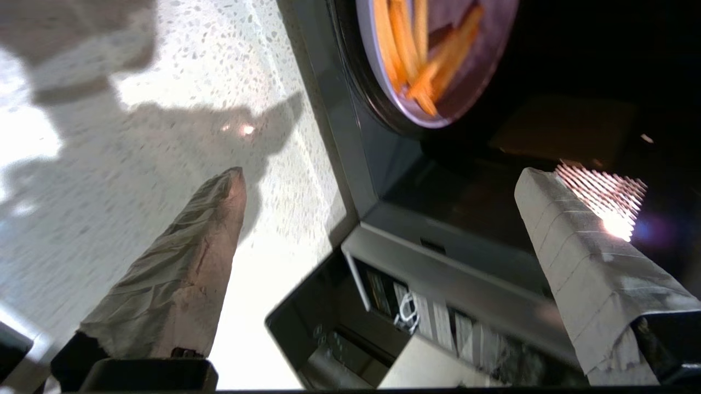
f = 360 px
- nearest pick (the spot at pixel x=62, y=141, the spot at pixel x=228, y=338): the spot at pixel x=62, y=141
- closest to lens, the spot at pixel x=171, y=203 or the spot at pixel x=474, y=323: the spot at pixel x=171, y=203
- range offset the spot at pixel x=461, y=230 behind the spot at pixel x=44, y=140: 10 cm
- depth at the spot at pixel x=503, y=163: 29 cm
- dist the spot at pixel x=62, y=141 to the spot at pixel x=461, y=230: 24 cm
